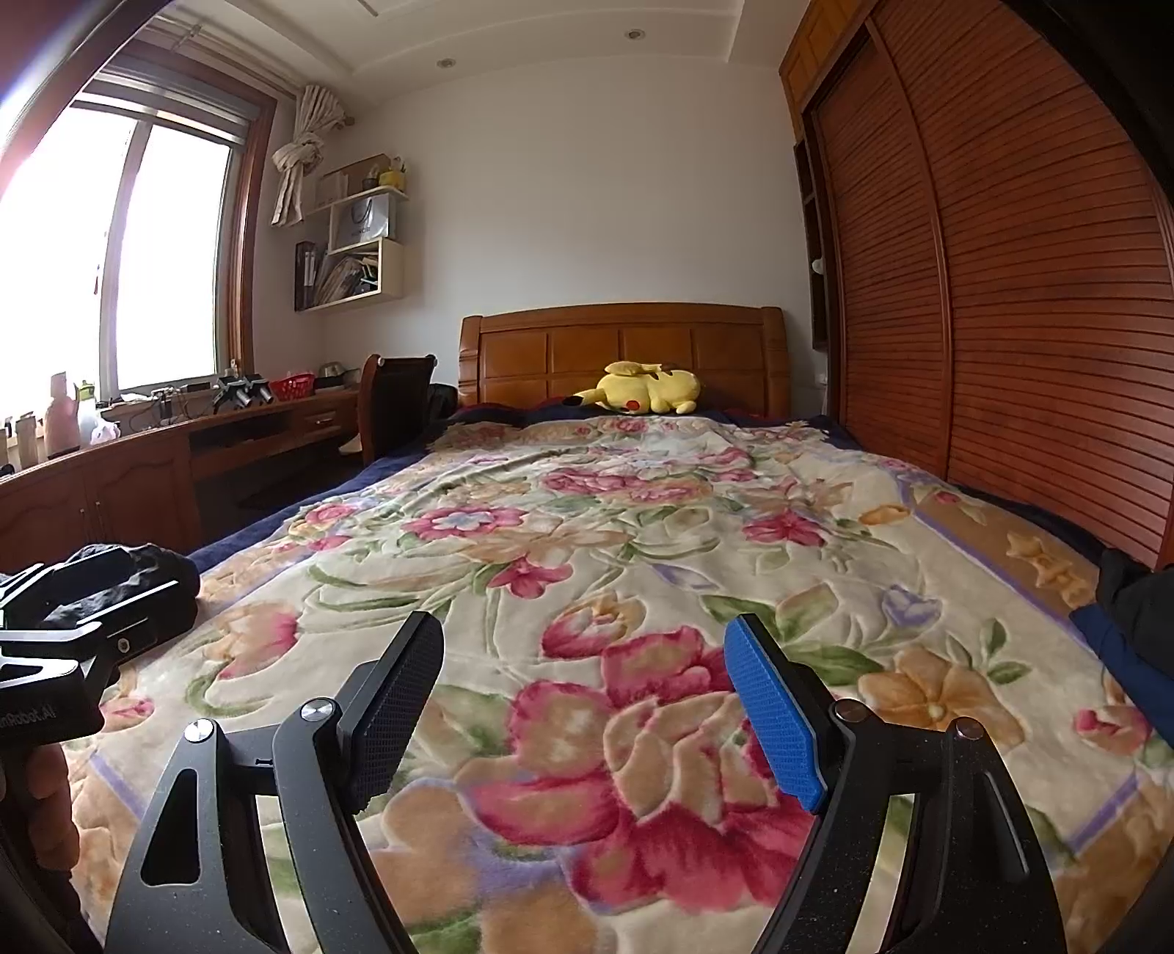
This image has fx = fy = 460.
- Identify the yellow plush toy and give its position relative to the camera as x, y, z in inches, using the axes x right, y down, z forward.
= 7.1, -16.2, 63.7
